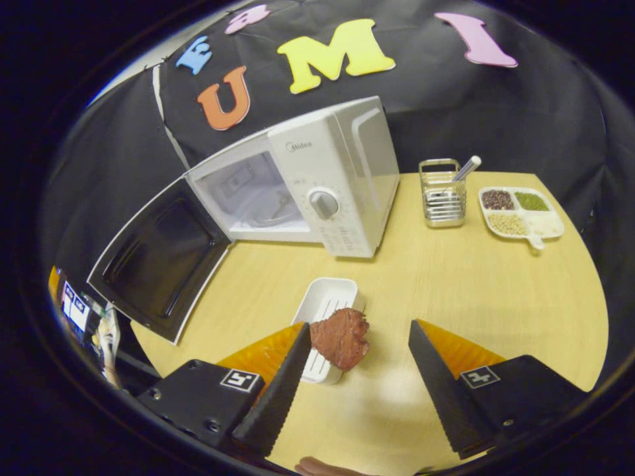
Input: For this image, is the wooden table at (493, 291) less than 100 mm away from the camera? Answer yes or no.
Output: No
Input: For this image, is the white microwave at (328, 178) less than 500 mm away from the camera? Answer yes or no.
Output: Yes
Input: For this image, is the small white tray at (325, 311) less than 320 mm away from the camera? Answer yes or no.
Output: Yes
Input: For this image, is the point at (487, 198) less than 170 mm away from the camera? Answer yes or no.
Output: No
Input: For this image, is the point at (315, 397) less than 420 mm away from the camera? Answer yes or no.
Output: Yes
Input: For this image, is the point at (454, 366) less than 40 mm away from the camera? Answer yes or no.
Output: No
